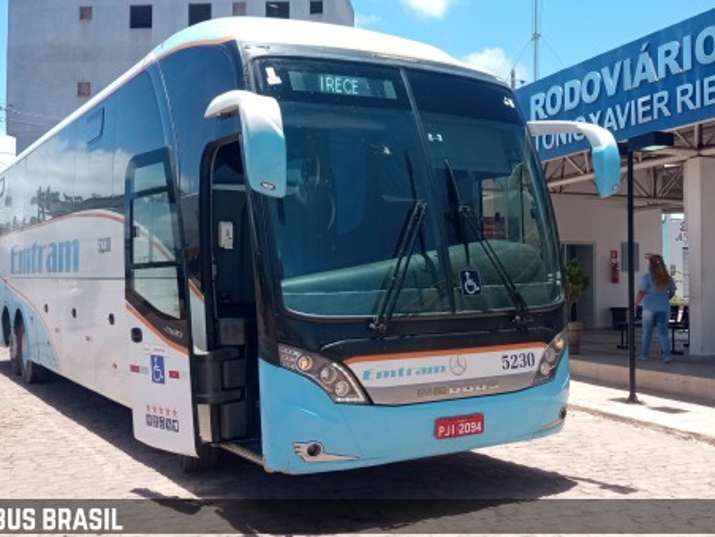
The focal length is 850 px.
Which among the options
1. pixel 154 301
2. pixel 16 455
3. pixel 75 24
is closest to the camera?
pixel 154 301

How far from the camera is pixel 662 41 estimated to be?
11967 millimetres

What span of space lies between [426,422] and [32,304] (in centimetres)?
838

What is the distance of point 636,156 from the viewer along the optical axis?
14.4 metres

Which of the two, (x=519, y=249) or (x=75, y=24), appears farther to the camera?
(x=75, y=24)

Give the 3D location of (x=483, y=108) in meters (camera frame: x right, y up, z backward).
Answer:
(0.98, 1.24, -6.54)

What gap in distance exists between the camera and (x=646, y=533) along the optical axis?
5663 millimetres

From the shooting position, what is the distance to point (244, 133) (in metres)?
4.97

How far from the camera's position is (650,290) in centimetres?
1333

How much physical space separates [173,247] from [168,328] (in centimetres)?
64

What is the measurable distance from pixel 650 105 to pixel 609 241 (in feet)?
30.5

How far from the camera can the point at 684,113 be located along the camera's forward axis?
11591mm

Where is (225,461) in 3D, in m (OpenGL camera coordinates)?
(-1.22, -1.78, -7.86)

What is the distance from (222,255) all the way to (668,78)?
8.10 m

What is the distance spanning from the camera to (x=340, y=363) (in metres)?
5.48

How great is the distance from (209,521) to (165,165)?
2.81m

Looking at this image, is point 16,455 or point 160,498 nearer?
point 160,498

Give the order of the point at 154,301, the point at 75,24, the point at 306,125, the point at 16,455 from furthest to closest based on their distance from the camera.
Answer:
1. the point at 75,24
2. the point at 16,455
3. the point at 154,301
4. the point at 306,125

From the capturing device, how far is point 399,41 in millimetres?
6888

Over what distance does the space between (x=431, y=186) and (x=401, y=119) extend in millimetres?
552

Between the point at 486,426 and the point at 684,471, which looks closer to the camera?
the point at 486,426

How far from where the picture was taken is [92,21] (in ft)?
163

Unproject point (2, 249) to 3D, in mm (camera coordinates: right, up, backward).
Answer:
(-6025, 324, -14602)
